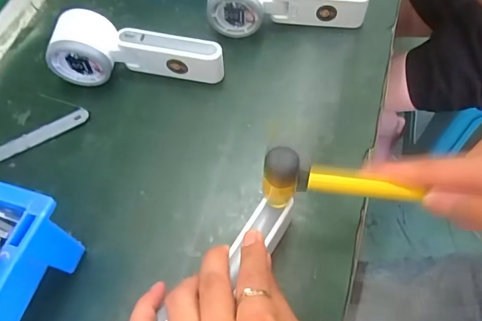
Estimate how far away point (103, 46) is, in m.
0.385
